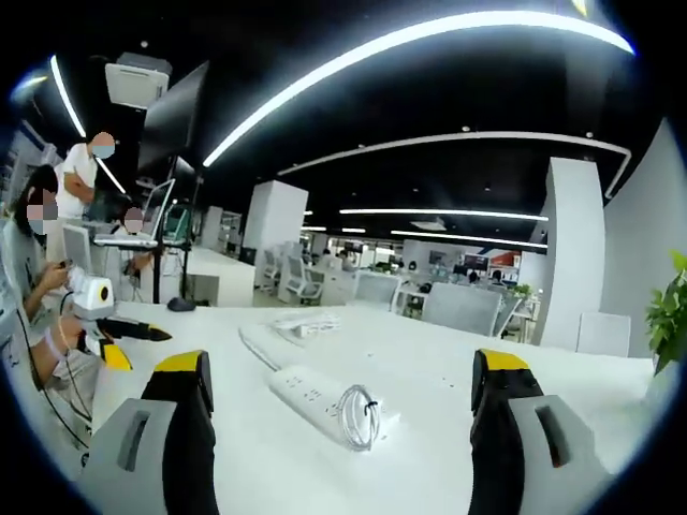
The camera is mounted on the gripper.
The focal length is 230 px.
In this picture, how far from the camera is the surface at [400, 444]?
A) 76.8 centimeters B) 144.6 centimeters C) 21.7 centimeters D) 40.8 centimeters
C
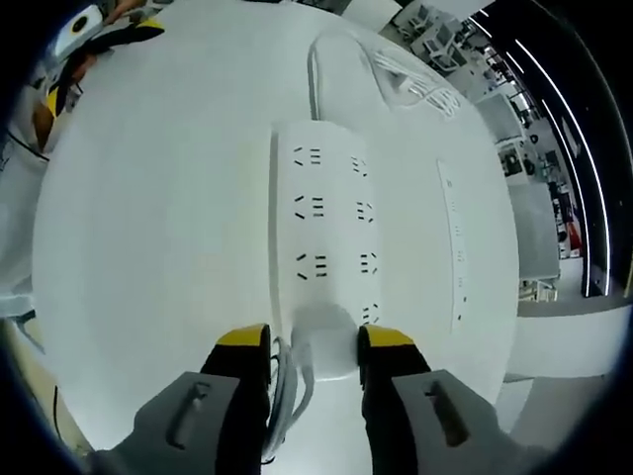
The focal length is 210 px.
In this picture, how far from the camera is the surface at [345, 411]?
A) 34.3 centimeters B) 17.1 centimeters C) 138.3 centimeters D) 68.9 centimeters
B
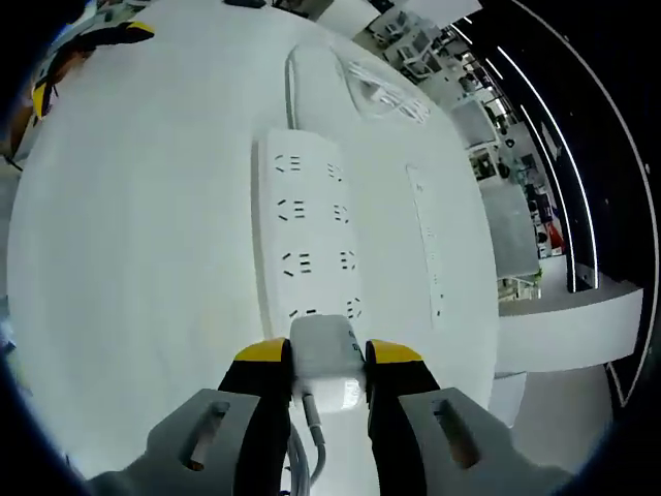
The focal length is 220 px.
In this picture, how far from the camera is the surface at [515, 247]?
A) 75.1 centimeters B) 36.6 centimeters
A
